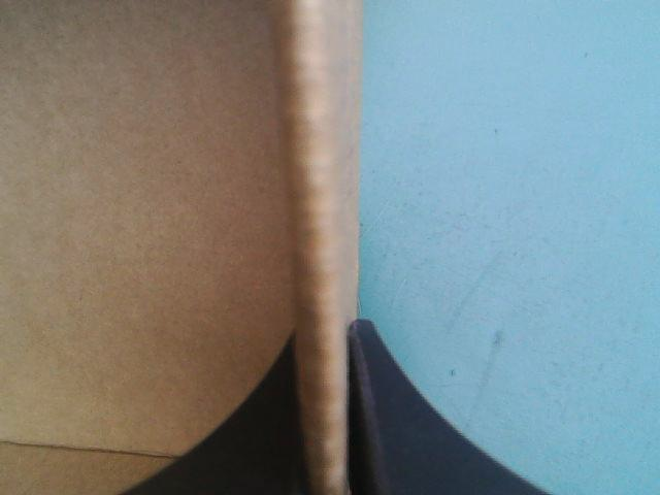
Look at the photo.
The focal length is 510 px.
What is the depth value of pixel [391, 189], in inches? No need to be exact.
Approx. 14 in.
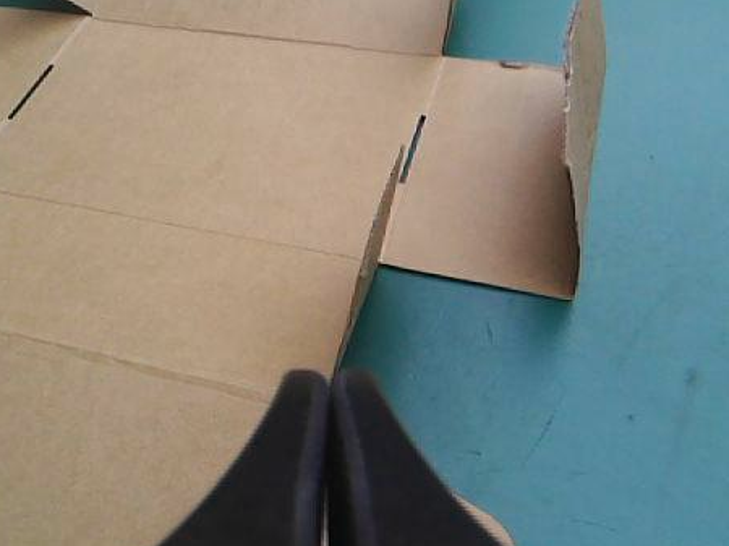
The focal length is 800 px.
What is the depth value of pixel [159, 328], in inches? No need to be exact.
Approx. 17 in.
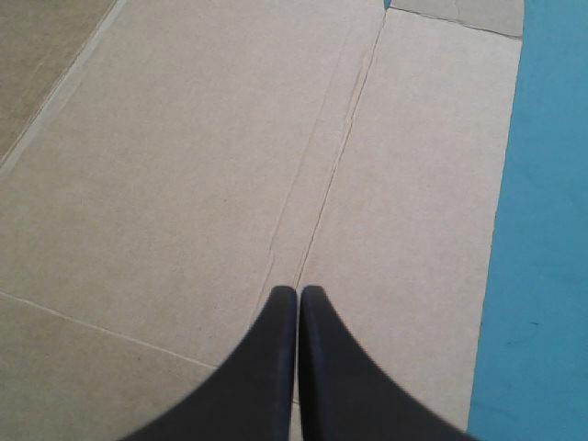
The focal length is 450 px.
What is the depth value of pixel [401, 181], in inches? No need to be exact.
Approx. 11 in.
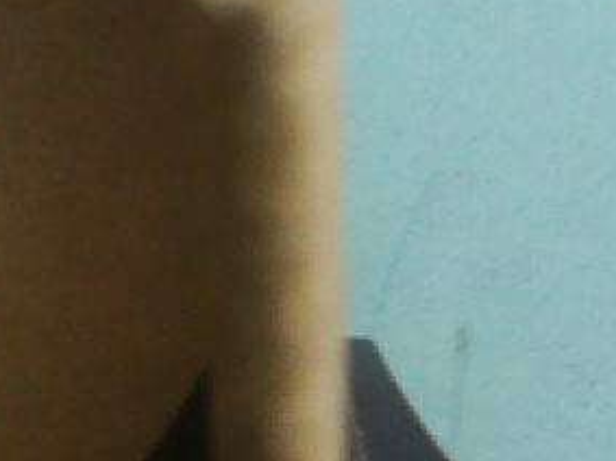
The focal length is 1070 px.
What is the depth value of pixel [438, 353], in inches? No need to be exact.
Approx. 14 in.
